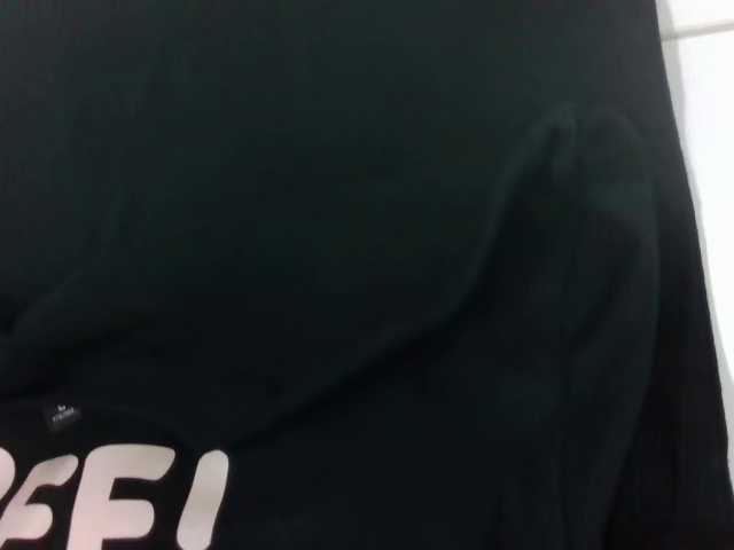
Query: What's the distance from my viewpoint to the small neck label near [61, 415]?
1: 5 inches
2: 24 inches
3: 11 inches
4: 50 inches
Result: 3
Query: Tell me how far into the scene pixel [111, 225] sits, measured from the camera.
1: 13 inches
2: 6 inches
Result: 1
Query: I want to know how far pixel [423, 118] is from the camera.
1: 6 inches
2: 12 inches
3: 24 inches
Result: 2
Query: What is the range offset of pixel [18, 33] behind pixel [474, 108]?
1: 3 inches
2: 6 inches
Result: 2
